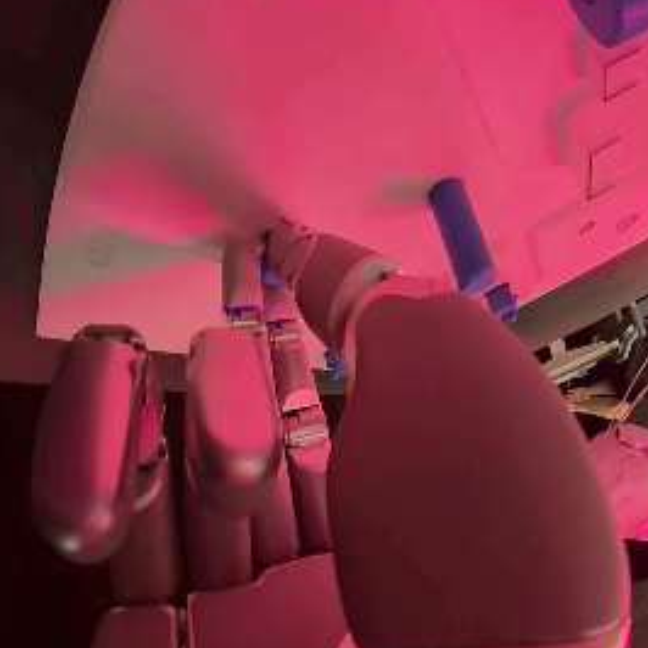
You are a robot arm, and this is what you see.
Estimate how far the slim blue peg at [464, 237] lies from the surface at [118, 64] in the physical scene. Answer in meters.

0.124m

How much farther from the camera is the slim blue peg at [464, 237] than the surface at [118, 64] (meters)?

0.046m

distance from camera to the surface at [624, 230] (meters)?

0.202m

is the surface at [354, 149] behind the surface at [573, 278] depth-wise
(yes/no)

no

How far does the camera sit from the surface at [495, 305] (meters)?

0.238m

